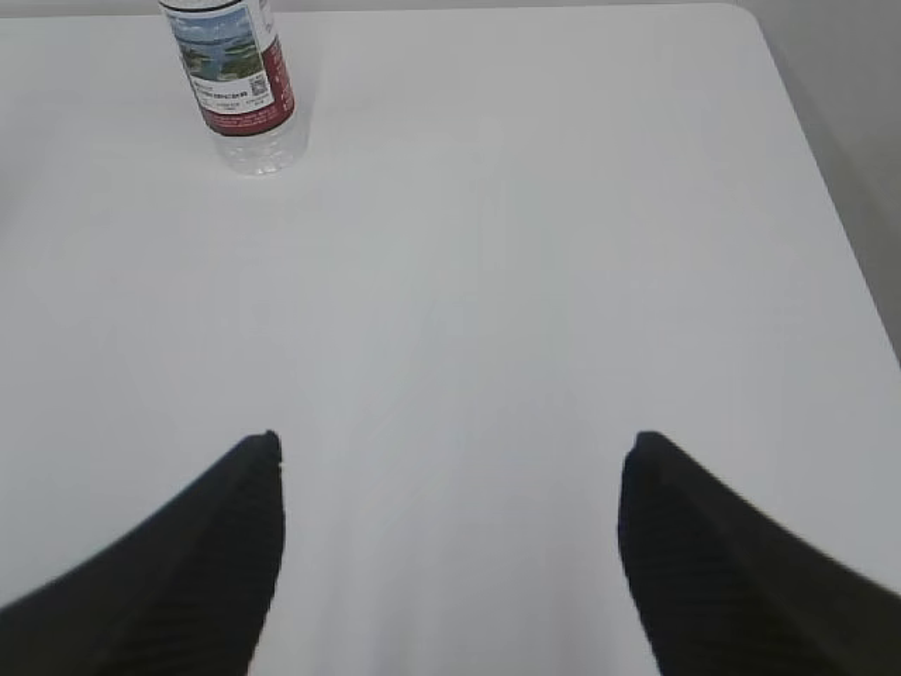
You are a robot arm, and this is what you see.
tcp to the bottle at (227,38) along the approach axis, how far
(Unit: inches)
13.4 inches

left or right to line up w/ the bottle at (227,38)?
left

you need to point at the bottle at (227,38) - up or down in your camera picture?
up

